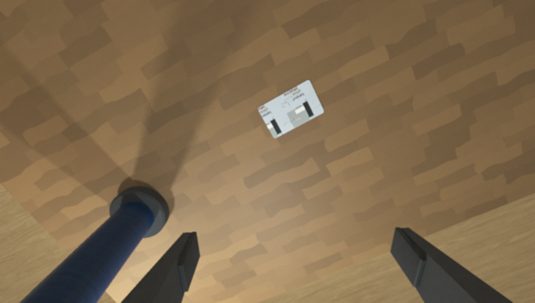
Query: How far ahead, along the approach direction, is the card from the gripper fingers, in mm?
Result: Approx. 250 millimetres.
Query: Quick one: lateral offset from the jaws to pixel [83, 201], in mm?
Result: Around 322 millimetres left.
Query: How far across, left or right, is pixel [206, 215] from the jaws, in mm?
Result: 118 millimetres left.
